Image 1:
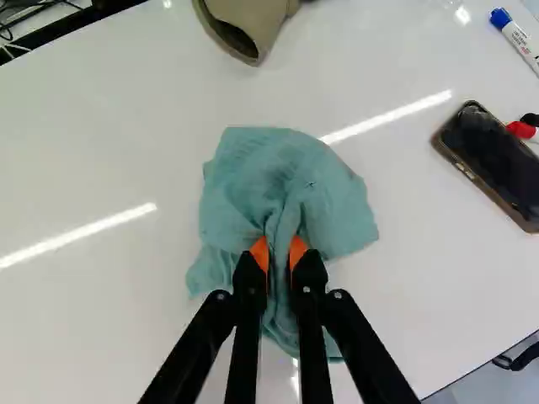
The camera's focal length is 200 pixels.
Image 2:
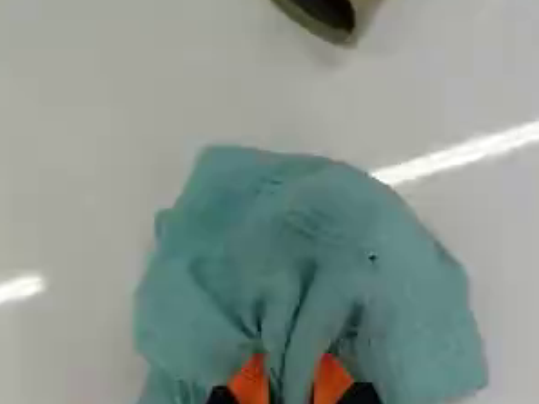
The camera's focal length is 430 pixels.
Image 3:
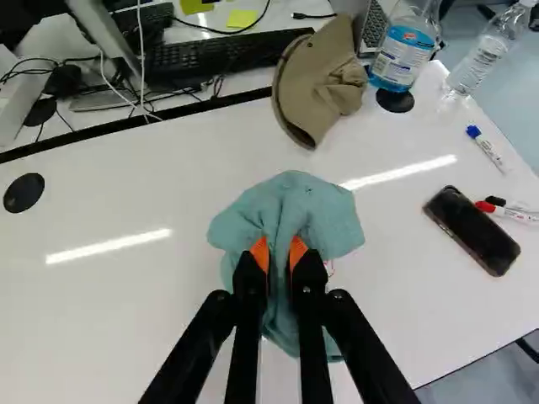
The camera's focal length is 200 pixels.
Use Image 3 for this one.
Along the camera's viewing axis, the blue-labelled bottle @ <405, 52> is 39 centimetres out.
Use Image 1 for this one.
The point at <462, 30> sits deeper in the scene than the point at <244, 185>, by 9 centimetres.
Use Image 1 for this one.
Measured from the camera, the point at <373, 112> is 25 centimetres away.
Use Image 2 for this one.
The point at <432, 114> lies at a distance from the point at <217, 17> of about 16 centimetres.
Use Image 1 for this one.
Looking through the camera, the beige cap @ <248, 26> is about 23 centimetres away.
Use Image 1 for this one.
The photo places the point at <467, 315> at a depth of 21 centimetres.
